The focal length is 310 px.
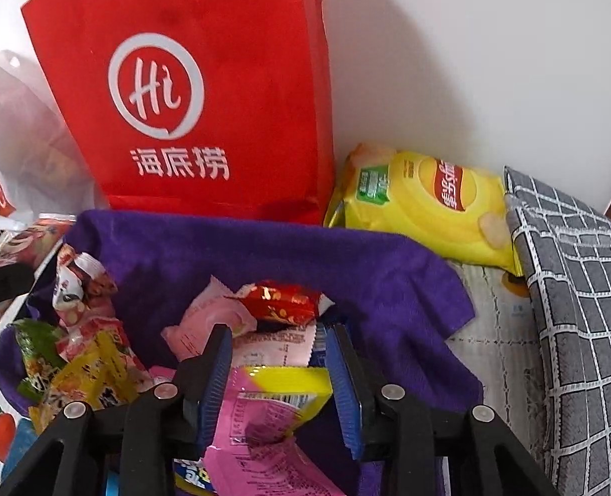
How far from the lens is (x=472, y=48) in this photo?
0.724 feet

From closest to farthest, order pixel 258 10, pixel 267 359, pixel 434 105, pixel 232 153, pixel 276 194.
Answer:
1. pixel 258 10
2. pixel 267 359
3. pixel 232 153
4. pixel 276 194
5. pixel 434 105

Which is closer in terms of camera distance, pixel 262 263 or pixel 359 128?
pixel 262 263

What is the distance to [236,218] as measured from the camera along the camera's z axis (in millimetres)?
247

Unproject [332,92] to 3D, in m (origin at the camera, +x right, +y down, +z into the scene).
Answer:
(0.029, -0.155, 0.280)

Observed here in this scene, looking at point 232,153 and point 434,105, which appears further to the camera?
point 434,105

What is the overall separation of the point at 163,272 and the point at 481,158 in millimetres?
354

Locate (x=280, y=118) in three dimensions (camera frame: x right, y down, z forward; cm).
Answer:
(-1.4, -8.0, 17.8)

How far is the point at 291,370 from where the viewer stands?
0.152 metres

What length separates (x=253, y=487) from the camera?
10.9 centimetres

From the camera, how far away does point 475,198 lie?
0.824ft

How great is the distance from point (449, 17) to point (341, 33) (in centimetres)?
10.7

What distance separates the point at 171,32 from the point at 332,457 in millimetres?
272

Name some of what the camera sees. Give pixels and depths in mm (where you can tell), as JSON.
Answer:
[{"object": "yellow chips bag", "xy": [433, 205], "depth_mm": 245}, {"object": "red paper bag", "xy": [183, 105], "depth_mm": 180}, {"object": "grey checked cloth", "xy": [594, 305]}, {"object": "red candy wrapper", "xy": [283, 300], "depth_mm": 178}]

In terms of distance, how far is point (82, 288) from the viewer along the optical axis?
181mm

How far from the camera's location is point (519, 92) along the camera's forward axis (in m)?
0.237

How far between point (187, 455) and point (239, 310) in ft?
0.450

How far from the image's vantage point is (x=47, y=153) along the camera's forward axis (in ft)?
0.756
